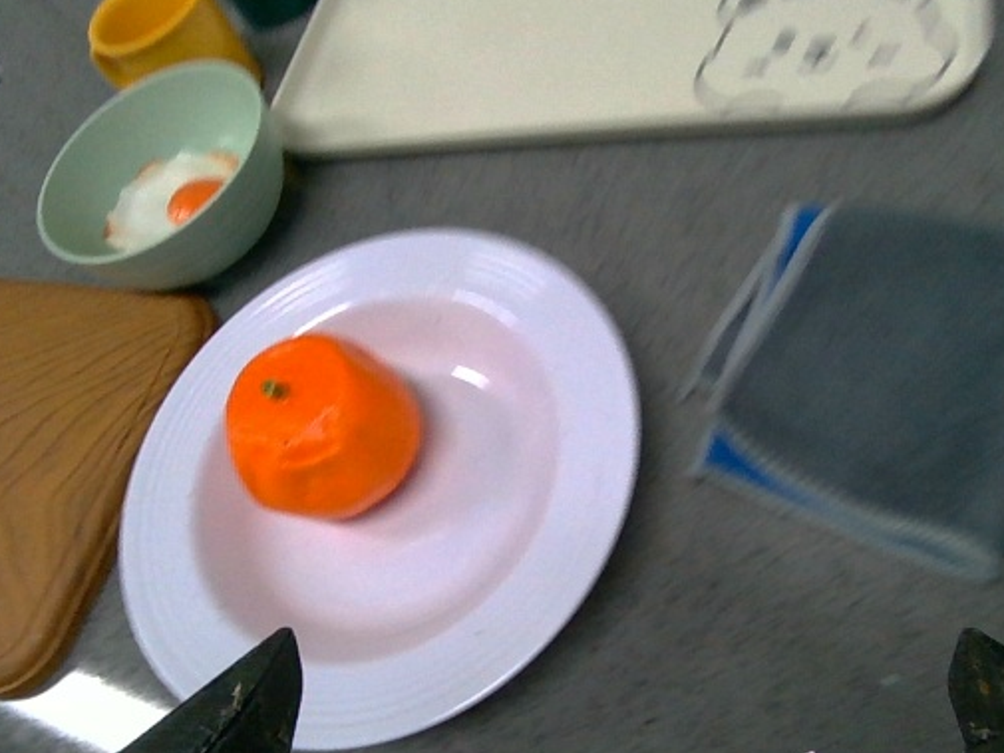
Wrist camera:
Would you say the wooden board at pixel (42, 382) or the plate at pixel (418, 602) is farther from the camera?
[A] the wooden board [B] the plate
A
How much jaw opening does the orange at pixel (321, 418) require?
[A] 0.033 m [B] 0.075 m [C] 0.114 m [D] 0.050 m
B
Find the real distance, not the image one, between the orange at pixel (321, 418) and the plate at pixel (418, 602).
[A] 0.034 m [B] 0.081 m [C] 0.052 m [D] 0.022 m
B
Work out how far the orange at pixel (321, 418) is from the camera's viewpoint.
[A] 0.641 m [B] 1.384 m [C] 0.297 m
C
